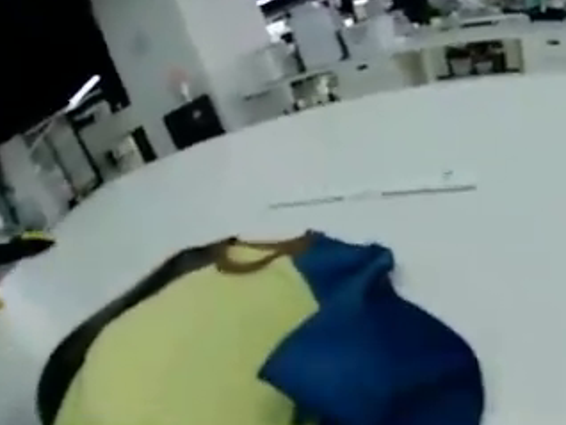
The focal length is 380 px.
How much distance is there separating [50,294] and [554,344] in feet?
2.878

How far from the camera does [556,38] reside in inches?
60.08

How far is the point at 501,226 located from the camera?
0.994 ft

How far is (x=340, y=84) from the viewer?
2338mm

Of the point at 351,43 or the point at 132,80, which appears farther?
the point at 132,80

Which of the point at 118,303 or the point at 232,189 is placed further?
the point at 232,189

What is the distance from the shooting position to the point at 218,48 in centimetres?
277.3

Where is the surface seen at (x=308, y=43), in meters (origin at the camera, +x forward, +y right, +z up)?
(2.359, 0.129, 1.150)

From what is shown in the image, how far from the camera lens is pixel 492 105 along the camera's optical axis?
0.608 m

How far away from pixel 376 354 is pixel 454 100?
67.6 cm

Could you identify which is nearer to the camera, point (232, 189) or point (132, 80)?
point (232, 189)

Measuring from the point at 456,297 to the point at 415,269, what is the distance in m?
0.053

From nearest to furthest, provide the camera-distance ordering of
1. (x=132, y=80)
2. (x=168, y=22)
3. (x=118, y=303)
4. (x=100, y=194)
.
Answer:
(x=118, y=303)
(x=100, y=194)
(x=168, y=22)
(x=132, y=80)

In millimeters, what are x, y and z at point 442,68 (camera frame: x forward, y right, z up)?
(3988, 1803, 1803)

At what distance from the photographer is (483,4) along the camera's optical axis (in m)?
4.418

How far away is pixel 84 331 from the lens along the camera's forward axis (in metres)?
0.421

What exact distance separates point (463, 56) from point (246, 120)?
294.8cm

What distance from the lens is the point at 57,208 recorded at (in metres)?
5.080

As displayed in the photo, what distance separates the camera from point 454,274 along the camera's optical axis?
0.276m

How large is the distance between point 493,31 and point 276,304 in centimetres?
254.8

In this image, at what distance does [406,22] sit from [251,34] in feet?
9.416

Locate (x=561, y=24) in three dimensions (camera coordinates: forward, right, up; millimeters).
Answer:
(1882, 1841, 1470)

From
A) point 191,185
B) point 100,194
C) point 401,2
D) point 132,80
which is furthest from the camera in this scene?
point 401,2
